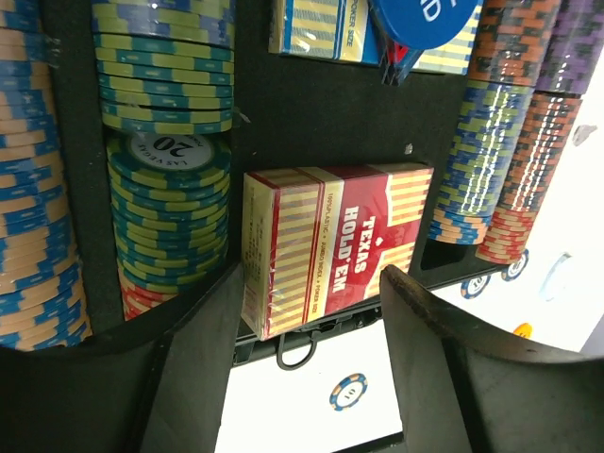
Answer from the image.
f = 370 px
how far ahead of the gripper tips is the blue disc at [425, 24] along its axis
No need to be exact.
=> 2in
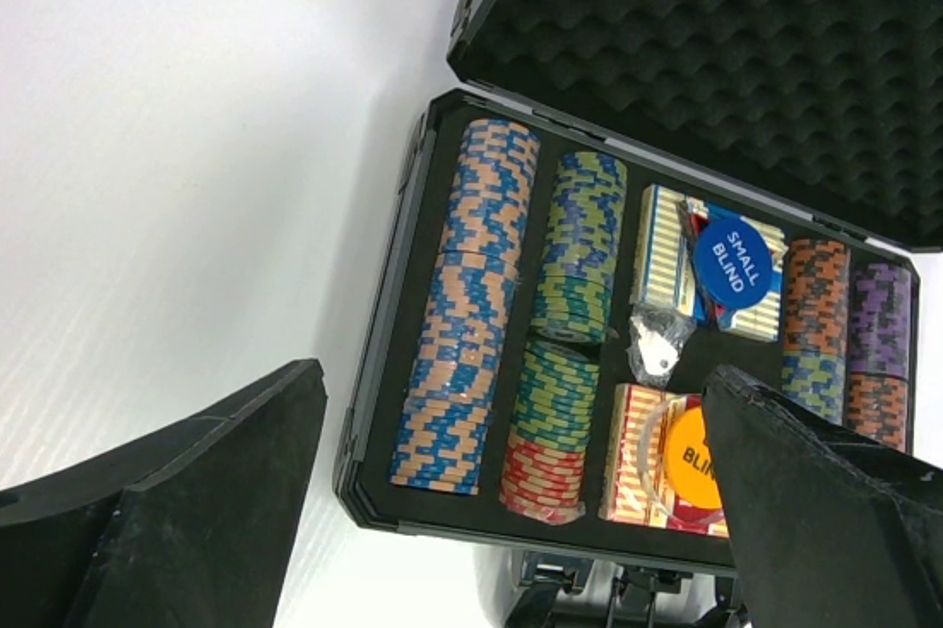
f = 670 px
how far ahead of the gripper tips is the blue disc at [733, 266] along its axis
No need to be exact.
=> 6in
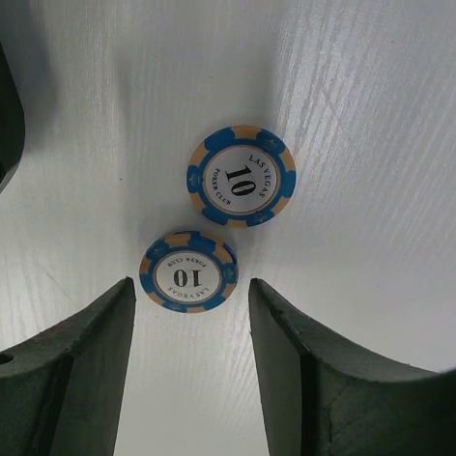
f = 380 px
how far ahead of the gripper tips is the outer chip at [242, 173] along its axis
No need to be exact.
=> 1in
